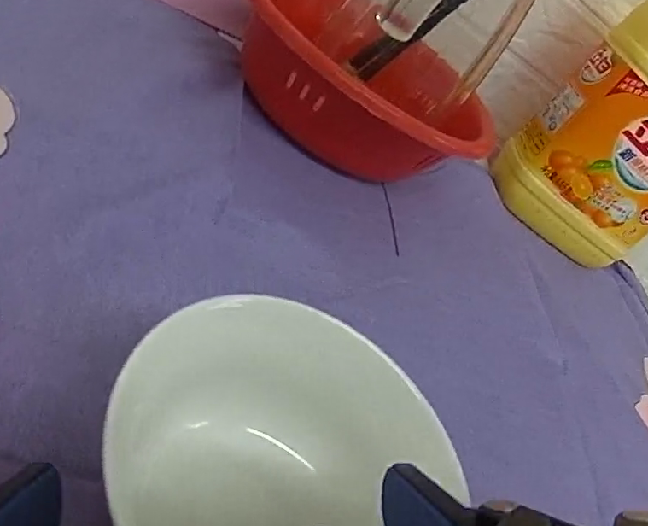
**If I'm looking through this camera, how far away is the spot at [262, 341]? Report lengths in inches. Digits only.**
7

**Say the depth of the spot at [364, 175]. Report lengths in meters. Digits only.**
0.37

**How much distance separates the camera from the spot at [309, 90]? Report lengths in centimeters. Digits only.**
33

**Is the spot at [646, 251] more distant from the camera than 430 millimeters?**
Yes.

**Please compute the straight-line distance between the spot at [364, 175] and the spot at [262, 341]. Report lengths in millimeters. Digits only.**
206

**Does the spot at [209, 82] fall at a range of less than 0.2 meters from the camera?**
No.

